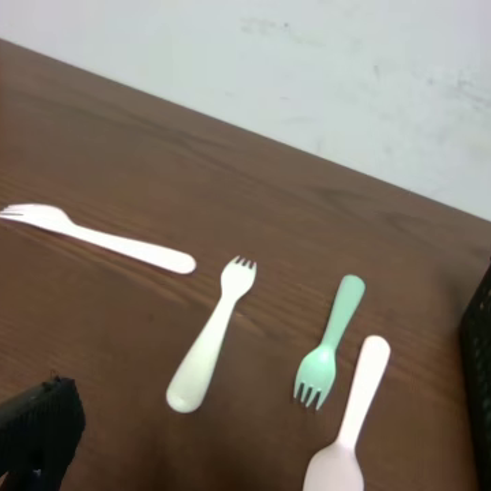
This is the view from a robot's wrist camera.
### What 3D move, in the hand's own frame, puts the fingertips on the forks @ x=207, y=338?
5.2 cm left, then 12.2 cm down, then 17.8 cm forward.

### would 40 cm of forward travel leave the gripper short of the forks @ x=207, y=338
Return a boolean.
False

